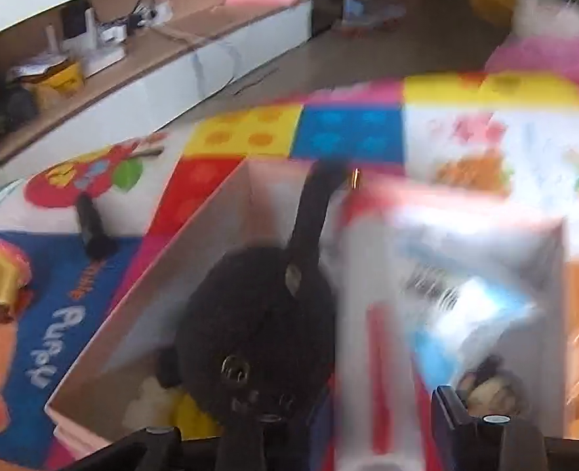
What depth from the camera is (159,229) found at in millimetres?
365

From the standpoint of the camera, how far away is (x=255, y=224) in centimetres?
31.5

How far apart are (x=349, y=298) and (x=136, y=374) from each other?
0.350 feet

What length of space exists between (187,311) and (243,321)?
3.3cm

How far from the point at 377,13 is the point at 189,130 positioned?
2.57 meters

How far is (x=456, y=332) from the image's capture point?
0.20 meters

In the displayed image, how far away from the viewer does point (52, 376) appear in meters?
0.27

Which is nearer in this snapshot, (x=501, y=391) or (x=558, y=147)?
(x=501, y=391)

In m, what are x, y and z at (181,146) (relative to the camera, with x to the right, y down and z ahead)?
(-0.102, -0.082, 0.442)

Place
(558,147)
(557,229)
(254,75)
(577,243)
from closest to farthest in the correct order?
(557,229) < (577,243) < (558,147) < (254,75)

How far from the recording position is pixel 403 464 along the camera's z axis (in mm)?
118

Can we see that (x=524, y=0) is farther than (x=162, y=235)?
Yes

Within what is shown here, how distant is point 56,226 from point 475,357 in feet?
1.10

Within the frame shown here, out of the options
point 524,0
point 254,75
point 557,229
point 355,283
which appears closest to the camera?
point 355,283

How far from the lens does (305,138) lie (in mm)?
435

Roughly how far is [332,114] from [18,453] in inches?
15.27

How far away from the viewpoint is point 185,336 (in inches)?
7.79

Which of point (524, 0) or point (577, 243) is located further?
point (524, 0)

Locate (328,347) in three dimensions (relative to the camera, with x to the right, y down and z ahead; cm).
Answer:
(1.5, 4.3, 18.6)

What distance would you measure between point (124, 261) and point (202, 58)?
1.53 meters

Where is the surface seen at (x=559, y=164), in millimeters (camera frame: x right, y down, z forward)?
(234, -67, 381)

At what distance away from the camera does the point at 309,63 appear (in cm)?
206.0

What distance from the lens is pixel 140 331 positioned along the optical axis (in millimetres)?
222
